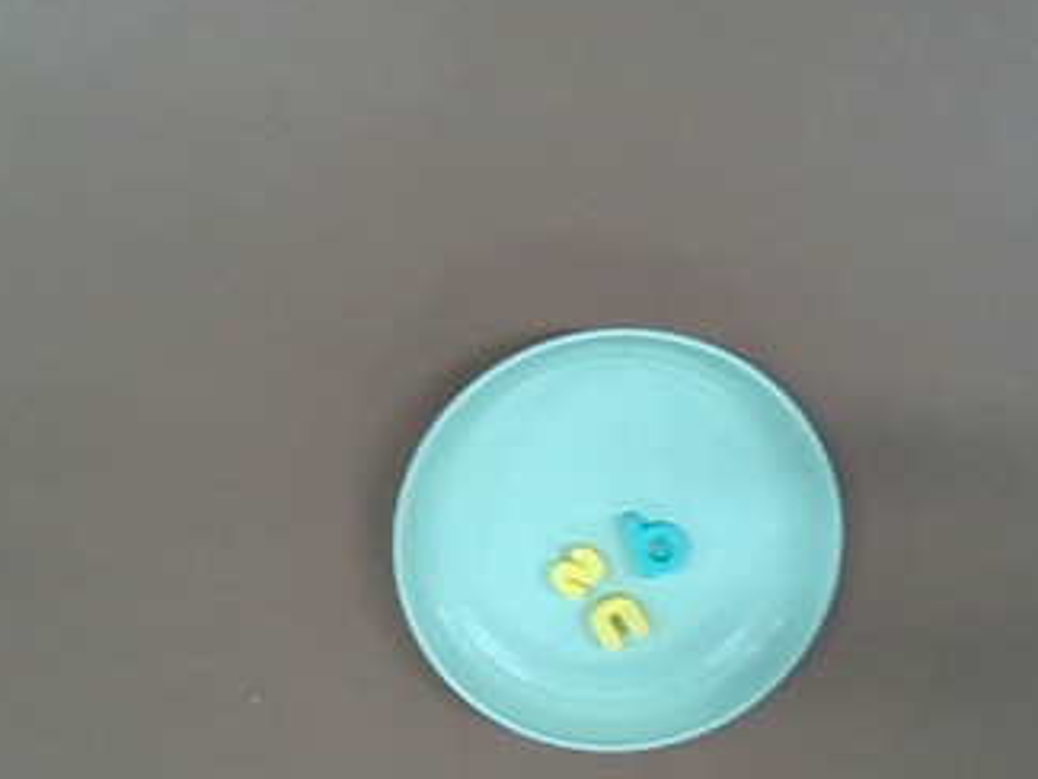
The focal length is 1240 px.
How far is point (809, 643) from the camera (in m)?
0.56
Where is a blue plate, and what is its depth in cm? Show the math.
Position in the image: (621, 515)
Edges: (394, 541), (841, 541)
Size in the image = 841 − 394 = 447 px
Physical size ≈ 19.9 cm
Distance from the camera = focal length × physical size ÷ size in the image = 1240 × 19.9 ÷ 447 = 55.2 cm
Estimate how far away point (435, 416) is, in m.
0.55
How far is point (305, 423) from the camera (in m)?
0.55
